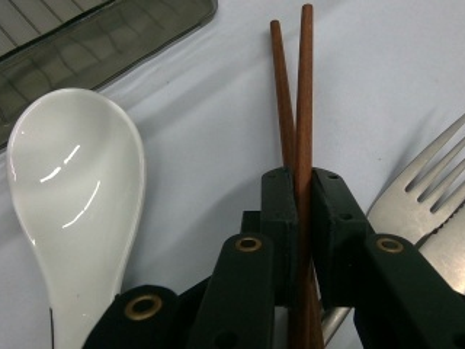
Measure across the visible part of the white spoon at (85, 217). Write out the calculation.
Physical span ≈ 3.7 cm
Endpoints: (19, 221), (139, 215)
Span in the image = sqrt((139 - 19)^2 + (221 - 215)^2) = 120 px
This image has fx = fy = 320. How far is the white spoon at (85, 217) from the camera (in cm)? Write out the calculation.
Distance = focal length * physical span / span in the image = 320 * 3.7 / 120 = 9.9 cm
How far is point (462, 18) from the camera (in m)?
0.156
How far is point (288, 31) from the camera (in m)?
0.146
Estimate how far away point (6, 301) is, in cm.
9.9
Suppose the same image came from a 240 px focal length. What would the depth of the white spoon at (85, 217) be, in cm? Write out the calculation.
Distance = focal length * physical span / span in the image = 240 * 3.7 / 120 = 7.4 cm
